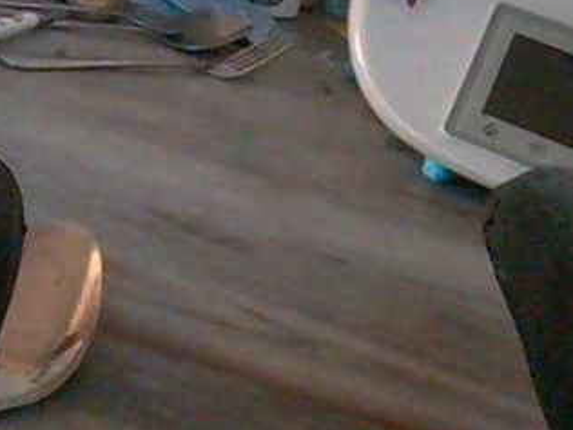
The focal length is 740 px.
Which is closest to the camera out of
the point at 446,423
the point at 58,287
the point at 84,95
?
the point at 58,287

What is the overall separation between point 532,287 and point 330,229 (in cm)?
24.3

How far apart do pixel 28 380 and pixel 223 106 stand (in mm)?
238

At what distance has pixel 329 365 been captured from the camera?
0.862ft

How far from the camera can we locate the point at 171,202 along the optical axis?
0.310 metres

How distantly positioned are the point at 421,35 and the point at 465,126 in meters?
0.056

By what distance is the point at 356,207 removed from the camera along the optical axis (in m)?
0.363

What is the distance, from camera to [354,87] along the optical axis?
0.496 m

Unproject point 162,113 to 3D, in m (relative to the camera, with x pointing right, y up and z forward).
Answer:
(-0.065, 0.053, 0.376)

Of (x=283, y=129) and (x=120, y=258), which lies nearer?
(x=120, y=258)

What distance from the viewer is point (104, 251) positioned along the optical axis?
26.9cm

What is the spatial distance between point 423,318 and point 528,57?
0.579 feet

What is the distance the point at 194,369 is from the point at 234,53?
0.920 feet

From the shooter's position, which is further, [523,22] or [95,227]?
[523,22]

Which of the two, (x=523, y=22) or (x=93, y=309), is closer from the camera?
(x=93, y=309)

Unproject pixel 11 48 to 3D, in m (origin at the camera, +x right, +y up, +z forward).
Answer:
(-0.151, 0.092, 0.382)

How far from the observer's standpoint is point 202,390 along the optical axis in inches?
9.15

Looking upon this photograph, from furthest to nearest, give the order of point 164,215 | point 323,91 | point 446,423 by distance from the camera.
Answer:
point 323,91 > point 164,215 > point 446,423

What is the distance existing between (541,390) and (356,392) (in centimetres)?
16.7

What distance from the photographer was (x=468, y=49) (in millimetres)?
403

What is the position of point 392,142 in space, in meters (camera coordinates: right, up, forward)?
(0.061, 0.044, 0.441)

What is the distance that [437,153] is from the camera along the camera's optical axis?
392mm

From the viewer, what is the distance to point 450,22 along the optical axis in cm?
40.7
